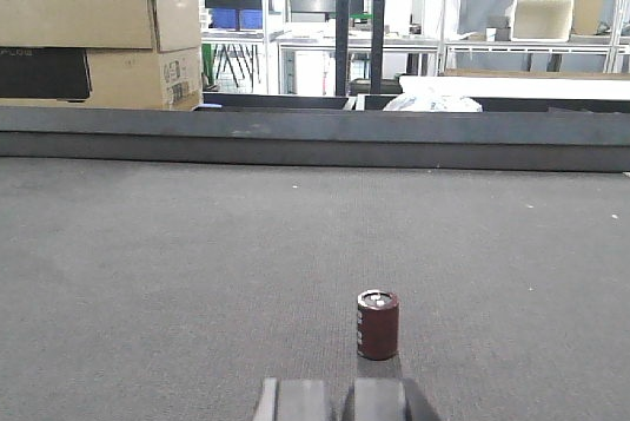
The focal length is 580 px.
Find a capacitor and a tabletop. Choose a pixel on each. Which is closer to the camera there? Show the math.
Capacitor: pixel (377, 326), depth ≈ 39.4 cm
Tabletop: pixel (140, 308), depth ≈ 48.3 cm
Compare the depths: 39.4 < 48.3
Closer to the camera: capacitor
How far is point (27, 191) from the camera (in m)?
0.761
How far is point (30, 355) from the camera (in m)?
0.417
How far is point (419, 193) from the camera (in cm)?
77.3
